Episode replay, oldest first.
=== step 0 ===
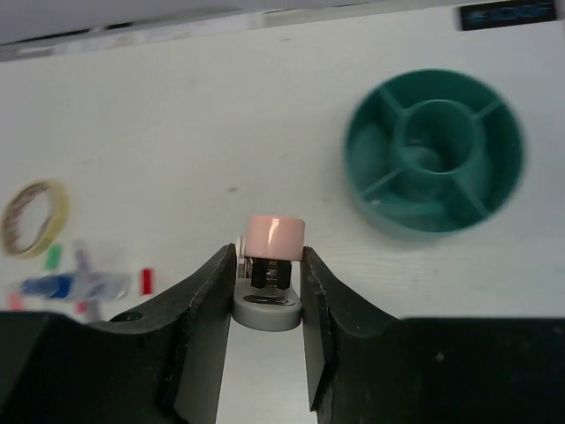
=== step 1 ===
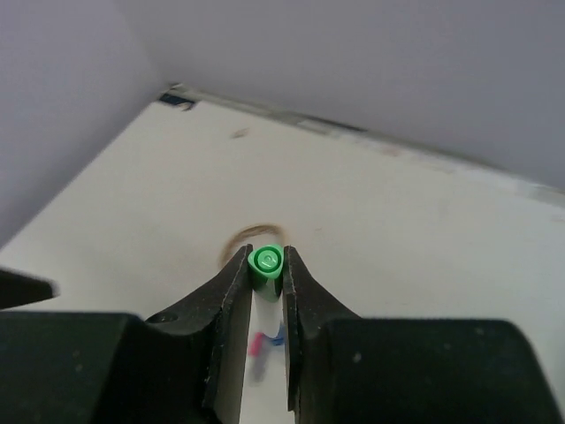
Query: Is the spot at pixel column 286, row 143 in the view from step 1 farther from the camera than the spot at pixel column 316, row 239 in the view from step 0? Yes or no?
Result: yes
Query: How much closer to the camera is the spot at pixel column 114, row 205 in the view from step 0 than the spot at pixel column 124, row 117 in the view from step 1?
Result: 32.2 centimeters
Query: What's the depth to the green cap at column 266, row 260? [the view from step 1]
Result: 12.5 centimeters
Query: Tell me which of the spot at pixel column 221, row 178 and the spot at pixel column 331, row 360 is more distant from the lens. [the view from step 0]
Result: the spot at pixel column 221, row 178
